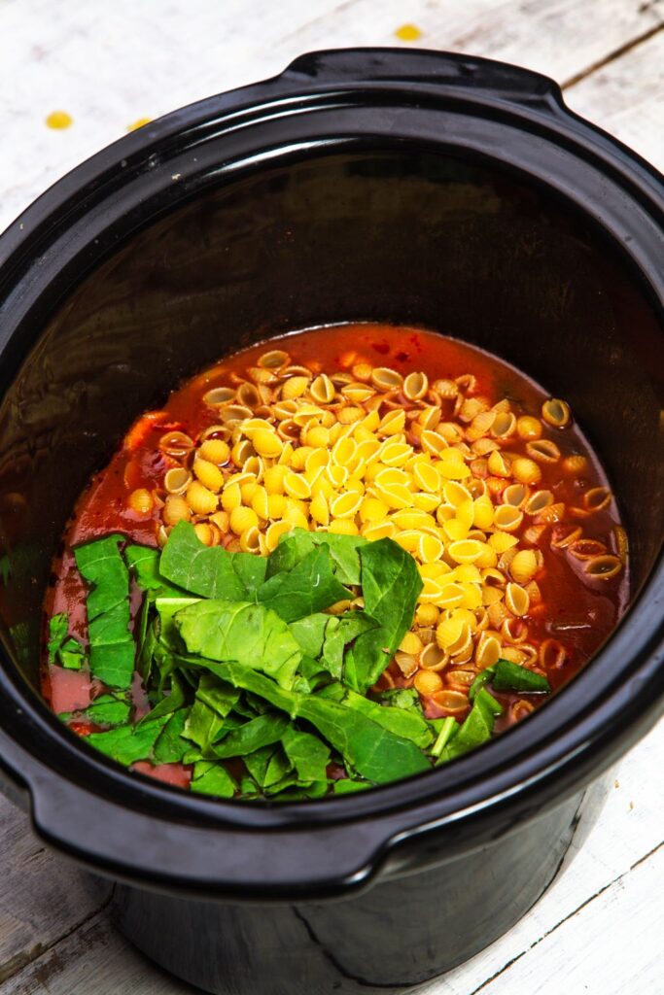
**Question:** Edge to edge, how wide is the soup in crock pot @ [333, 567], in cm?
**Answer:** Roughly 22 cm.

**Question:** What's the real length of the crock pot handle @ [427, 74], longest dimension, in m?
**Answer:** Roughly 0.10 m.

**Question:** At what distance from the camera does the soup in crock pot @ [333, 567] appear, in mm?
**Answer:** Roughly 665 mm.

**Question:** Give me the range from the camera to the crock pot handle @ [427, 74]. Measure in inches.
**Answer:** Roughly 27 in.

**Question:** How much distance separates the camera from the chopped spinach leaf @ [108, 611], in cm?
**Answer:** Roughly 69 cm.

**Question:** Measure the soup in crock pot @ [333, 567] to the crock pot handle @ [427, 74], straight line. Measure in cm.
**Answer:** Roughly 19 cm.

